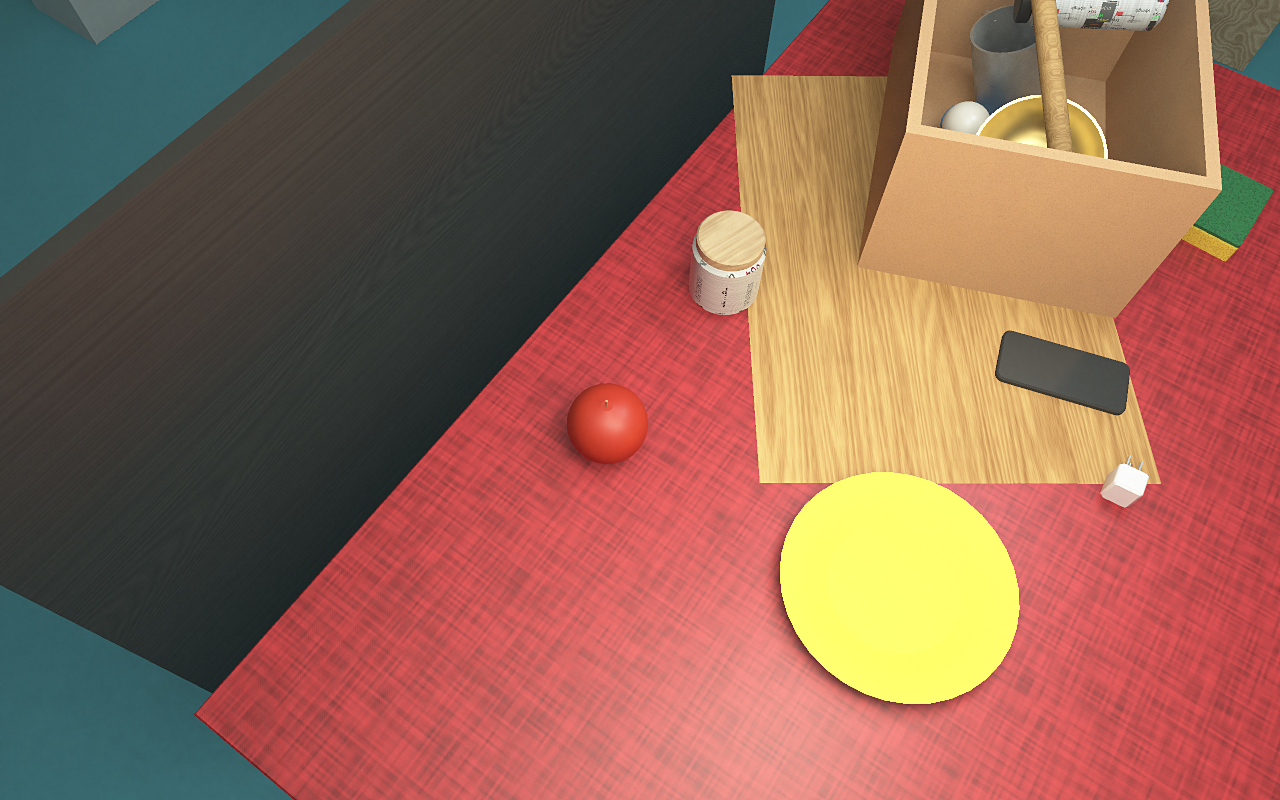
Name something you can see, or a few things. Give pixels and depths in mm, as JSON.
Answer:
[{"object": "mug", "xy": [1003, 69], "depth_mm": 1116}, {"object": "plug", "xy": [1125, 484], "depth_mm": 938}]

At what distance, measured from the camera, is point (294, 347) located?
1.000 metres

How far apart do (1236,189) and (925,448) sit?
1.759 feet

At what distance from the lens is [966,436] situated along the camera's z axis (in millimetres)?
1004

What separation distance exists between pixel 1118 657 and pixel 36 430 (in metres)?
0.987

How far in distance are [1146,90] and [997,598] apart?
2.104 feet

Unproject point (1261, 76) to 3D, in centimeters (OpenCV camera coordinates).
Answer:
(171.0, -89.0, 256.9)

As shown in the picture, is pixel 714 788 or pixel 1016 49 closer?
pixel 714 788

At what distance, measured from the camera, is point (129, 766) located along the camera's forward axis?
169.1 centimetres

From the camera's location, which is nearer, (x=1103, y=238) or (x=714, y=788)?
(x=714, y=788)

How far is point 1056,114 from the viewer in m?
1.019

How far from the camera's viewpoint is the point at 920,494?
3.130ft

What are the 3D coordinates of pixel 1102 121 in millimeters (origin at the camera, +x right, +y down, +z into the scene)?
(606, -365, 1223)

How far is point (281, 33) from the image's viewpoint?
2602 millimetres

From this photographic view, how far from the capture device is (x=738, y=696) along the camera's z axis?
2.863 ft

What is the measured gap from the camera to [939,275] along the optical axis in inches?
42.84

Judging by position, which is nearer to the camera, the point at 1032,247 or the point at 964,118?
the point at 1032,247

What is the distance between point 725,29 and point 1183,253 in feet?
2.581
